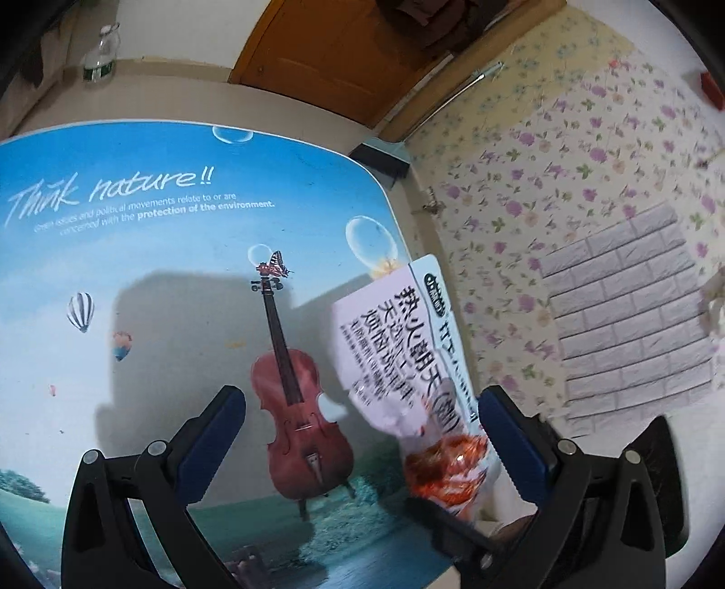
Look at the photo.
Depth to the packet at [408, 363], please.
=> 105 millimeters
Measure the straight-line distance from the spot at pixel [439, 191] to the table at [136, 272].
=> 1323 millimeters
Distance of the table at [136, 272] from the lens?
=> 100 millimeters
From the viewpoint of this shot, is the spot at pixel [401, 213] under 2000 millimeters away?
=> Yes
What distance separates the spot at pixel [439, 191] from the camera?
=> 1214 millimeters
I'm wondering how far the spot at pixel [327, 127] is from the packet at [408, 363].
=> 1453 millimeters
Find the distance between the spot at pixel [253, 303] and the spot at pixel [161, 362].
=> 56 millimeters
